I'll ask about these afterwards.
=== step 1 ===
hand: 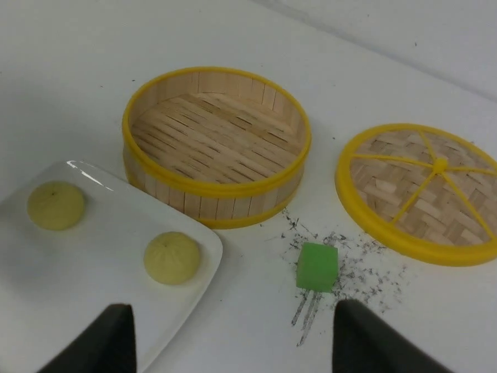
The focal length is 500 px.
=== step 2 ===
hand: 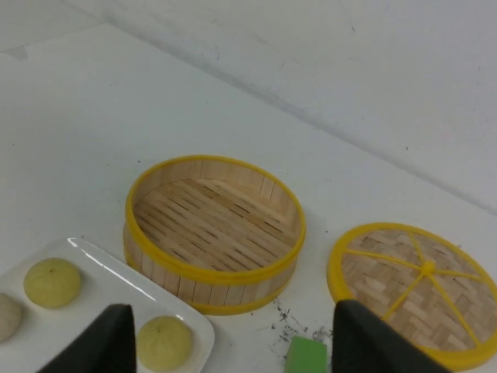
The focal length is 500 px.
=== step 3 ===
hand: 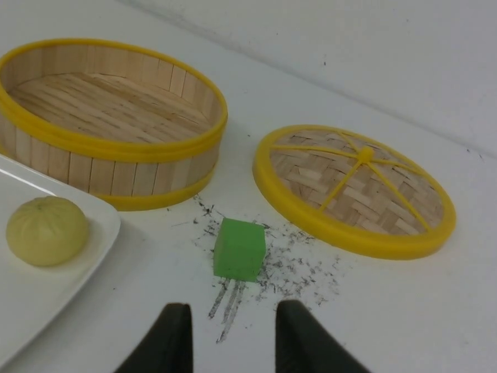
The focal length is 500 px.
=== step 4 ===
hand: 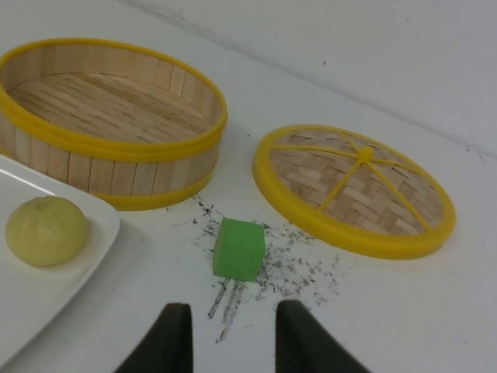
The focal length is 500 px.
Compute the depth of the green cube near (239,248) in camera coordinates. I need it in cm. 38.7 centimetres
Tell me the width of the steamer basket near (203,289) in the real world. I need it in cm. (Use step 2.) 22.6 centimetres
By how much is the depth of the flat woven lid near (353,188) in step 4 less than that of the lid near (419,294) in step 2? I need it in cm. 9.3 centimetres
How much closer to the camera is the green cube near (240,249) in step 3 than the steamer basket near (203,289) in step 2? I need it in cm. 15.7 centimetres
